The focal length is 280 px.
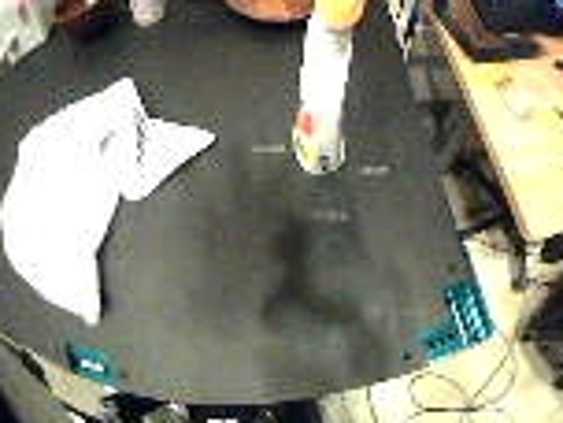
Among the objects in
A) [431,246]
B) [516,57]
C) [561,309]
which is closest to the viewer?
[431,246]

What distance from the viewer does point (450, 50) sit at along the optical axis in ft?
1.60

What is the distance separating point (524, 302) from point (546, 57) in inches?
45.09

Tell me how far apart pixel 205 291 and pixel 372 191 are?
0.26 m

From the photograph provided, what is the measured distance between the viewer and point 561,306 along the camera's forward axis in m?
0.83

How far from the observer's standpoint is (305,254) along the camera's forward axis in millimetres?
375

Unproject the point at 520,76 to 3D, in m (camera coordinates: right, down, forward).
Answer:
(0.470, -0.271, 0.373)

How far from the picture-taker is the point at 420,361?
317 millimetres

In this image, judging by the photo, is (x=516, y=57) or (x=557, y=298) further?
(x=557, y=298)

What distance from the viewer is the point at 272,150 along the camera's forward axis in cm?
42.3

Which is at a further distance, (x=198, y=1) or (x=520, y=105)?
(x=198, y=1)

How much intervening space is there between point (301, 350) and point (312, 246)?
0.13 meters

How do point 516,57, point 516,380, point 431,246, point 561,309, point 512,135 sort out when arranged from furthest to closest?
point 516,380, point 561,309, point 516,57, point 512,135, point 431,246

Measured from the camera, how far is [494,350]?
100.1cm

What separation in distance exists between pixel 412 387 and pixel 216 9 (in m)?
1.42

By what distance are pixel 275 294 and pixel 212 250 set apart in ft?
0.31

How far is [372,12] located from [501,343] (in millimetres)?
1450

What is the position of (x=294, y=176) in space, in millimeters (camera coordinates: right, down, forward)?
(17, -48, 408)

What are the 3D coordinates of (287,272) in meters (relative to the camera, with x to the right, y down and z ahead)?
(0.004, 0.075, 0.371)

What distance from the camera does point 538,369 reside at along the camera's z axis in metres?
0.92

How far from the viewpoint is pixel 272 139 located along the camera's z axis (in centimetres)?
42.9

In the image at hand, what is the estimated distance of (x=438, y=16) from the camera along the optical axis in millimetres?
518

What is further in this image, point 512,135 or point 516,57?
point 516,57
